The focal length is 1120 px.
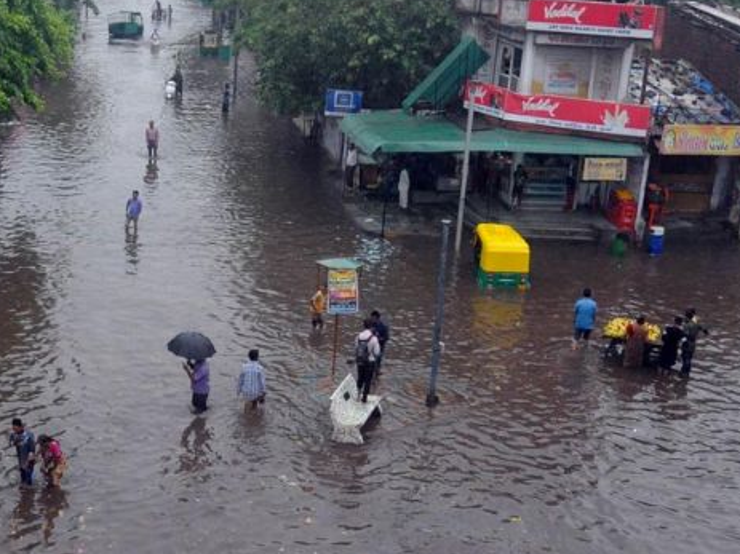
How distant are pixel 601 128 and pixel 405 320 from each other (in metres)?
10.6

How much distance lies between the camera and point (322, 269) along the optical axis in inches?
1093

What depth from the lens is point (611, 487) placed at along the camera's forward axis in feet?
59.0

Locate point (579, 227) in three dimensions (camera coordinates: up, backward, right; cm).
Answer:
(147, -3297, 620)

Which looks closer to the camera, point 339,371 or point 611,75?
point 339,371

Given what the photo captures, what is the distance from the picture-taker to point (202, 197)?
34.5 m

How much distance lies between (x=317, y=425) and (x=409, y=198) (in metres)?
16.8

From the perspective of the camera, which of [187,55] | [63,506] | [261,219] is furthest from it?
[187,55]

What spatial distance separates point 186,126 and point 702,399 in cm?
2868

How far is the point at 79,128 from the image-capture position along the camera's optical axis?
43235 millimetres

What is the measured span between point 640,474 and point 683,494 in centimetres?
84

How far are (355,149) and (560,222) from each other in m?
7.39

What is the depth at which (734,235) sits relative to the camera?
1352 inches

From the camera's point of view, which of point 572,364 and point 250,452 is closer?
point 250,452

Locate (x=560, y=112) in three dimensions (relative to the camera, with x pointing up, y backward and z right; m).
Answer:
(4.79, -32.37, 5.53)

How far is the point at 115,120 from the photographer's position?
45.1 metres

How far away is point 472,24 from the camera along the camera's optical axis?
3643 centimetres

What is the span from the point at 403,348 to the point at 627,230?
38.6 feet

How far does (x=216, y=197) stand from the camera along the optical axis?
34.6 metres

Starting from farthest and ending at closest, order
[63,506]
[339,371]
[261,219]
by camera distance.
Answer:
[261,219] > [339,371] > [63,506]

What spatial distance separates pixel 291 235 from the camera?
3115 centimetres

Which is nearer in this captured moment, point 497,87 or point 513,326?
point 513,326

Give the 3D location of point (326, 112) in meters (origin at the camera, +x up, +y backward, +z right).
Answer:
(5.49, -37.56, -1.43)
